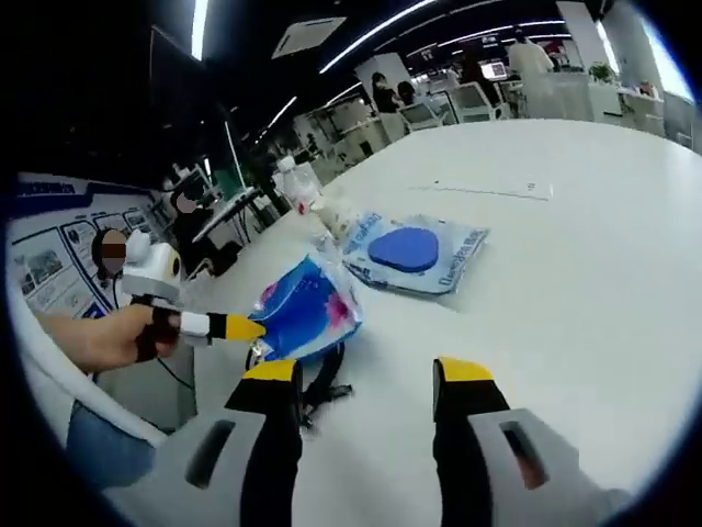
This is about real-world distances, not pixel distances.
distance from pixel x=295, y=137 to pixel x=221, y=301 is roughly 5.40 m
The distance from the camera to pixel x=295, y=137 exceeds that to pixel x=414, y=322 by 4.59 m.
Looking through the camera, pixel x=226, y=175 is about 1.26 m away.
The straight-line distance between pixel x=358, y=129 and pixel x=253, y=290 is 4.74 m.
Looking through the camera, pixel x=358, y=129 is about 4.29 m away.
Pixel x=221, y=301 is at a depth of 0.47 m.
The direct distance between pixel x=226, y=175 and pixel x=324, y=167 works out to 3.78 m.
